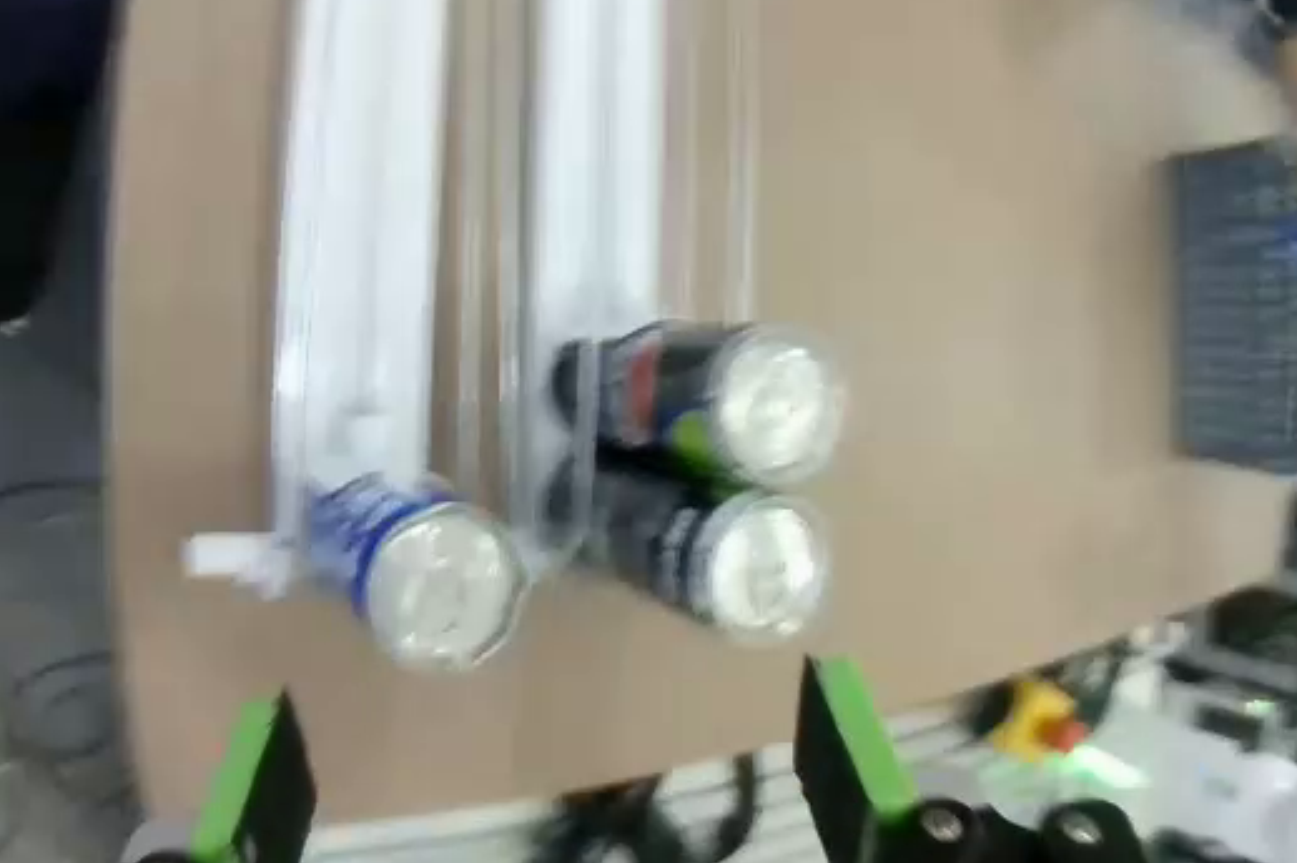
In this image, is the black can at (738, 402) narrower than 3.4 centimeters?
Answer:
no
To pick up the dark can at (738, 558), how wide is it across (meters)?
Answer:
about 0.046 meters
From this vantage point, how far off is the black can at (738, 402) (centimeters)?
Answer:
about 29.9 centimeters
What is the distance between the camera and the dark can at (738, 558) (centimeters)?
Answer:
about 30.6 centimeters
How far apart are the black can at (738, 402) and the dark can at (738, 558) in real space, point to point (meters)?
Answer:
about 0.054 meters
